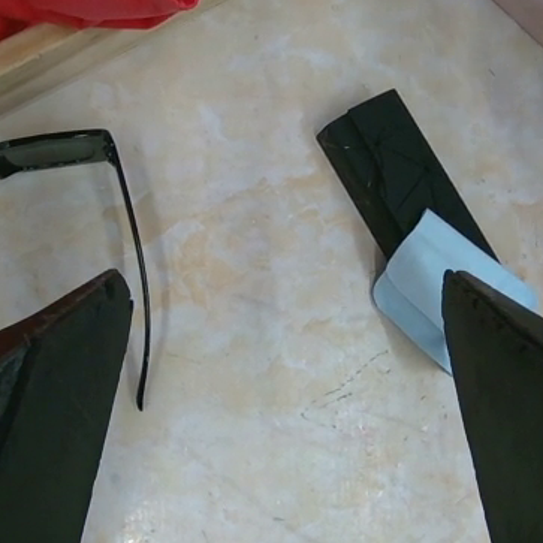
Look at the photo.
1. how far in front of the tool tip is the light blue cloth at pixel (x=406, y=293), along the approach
~10.9cm
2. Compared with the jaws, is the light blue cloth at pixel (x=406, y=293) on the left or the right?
right
